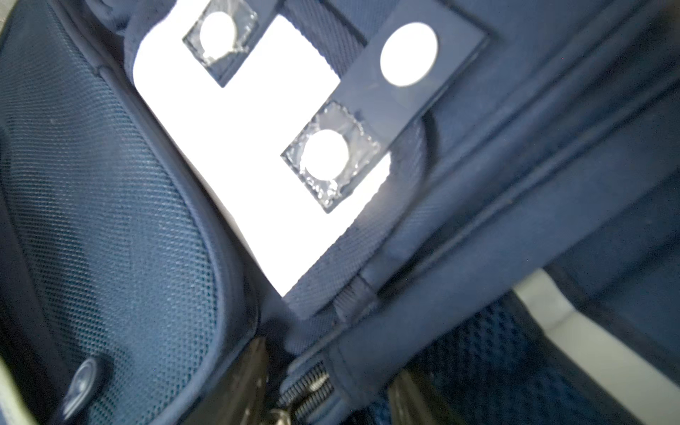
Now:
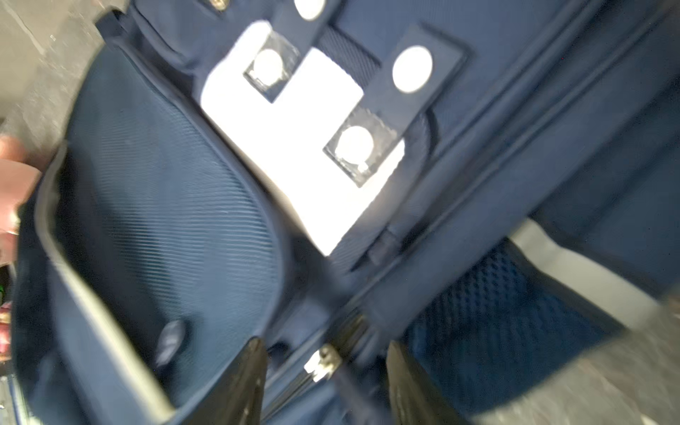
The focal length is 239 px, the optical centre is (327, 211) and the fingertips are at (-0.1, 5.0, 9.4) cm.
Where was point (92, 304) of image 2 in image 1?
out of view
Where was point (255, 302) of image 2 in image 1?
[190, 352]
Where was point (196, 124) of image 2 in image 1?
[127, 106]
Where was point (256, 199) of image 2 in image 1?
[196, 216]
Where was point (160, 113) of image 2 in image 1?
[86, 88]
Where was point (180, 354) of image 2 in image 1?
[91, 405]
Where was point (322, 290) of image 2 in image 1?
[277, 333]
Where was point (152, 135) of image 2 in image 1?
[79, 115]
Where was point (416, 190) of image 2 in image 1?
[402, 225]
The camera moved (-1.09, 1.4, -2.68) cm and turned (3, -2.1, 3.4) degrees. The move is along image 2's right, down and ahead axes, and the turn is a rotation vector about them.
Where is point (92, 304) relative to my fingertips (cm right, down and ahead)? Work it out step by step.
In image 1: out of view, so can't triangulate
Depth by eye ≈ 12.8 cm
Right of the camera ≈ -12.6 cm
Down from the camera ≈ 4.7 cm
Offset = (right, down, depth) - fingertips = (-12.6, 4.7, 12.8) - (-0.1, 5.0, 9.4) = (-12.5, -0.3, 3.4) cm
Between the fingers? no
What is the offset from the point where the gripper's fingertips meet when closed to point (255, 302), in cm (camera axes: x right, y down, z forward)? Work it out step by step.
In image 1: (190, 352)
Lens distortion: small
Without the rotation = (190, 352) rotated by (-3, 2.1, -3.4) degrees = (206, 374)
Parallax in y = 374 - 302 = 72 px
Pixels from centre = 374 - 211 = 163 px
Depth = (focal length × move down - pixels from centre × move ahead) / parallax = (239 × 1.4 - 163 × (-2.68)) / 72 = (334.6 - (-436.84)) / 72 = 771.44 / 72 = 10.7 cm
Right of the camera ≈ -3.2 cm
Down from the camera ≈ 3.8 cm
Offset = (right, down, depth) - fingertips = (-3.2, 3.8, 10.7) - (-0.1, 5.0, 9.4) = (-3.1, -1.2, 1.3) cm
Between the fingers? no
